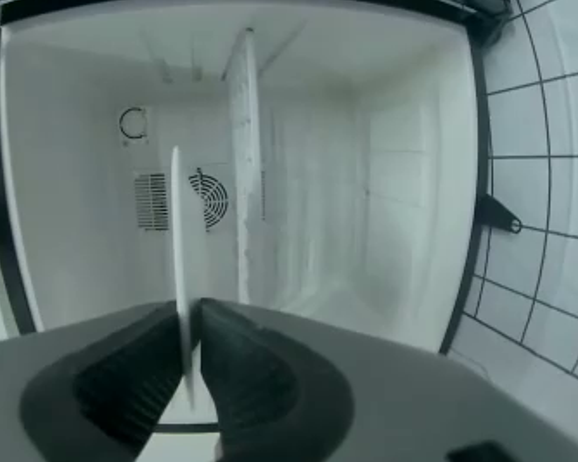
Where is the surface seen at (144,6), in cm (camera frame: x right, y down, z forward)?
(-8.2, -14.4, 11.0)

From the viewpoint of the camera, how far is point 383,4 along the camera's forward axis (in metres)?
0.161

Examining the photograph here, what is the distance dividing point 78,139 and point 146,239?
0.190 metres

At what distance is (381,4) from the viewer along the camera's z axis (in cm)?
16.0

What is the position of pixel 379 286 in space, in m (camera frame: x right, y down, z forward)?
(0.134, 0.082, 0.407)

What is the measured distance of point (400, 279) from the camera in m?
0.363

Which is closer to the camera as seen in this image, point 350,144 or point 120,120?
point 120,120

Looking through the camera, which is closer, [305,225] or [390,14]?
[390,14]

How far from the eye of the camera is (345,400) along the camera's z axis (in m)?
0.061

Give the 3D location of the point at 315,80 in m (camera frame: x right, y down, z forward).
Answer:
(0.048, -0.202, 0.335)

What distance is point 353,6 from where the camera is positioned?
156 millimetres

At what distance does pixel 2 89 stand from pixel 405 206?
0.425 metres

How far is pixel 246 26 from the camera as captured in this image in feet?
0.541

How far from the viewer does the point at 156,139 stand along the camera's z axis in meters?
0.312

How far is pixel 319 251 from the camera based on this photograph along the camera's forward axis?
44.6cm

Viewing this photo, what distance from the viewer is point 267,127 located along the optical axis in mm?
362

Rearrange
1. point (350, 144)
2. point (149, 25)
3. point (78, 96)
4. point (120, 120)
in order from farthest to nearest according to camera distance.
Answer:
1. point (350, 144)
2. point (120, 120)
3. point (78, 96)
4. point (149, 25)

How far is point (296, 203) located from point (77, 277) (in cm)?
31.4

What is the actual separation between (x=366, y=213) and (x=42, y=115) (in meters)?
0.428

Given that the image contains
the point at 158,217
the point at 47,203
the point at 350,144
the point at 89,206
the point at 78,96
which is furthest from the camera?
the point at 350,144

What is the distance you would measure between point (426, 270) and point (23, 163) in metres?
0.415

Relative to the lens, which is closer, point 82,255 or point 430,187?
point 82,255

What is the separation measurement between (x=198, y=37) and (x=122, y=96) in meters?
0.184
